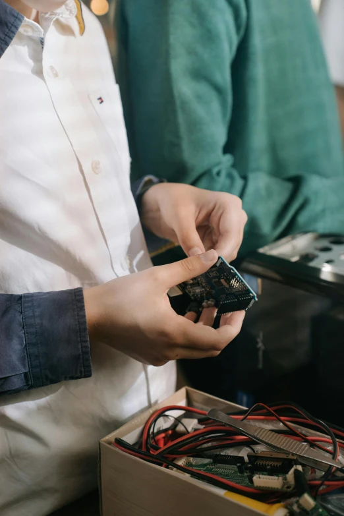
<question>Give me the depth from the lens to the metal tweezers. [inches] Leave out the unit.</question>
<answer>24.3</answer>
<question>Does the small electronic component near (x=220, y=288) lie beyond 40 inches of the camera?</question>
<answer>no</answer>
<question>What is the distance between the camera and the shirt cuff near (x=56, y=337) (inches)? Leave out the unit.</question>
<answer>24.0</answer>
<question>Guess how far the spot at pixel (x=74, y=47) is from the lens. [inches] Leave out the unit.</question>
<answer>28.1</answer>
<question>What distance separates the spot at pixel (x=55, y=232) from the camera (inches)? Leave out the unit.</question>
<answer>25.8</answer>
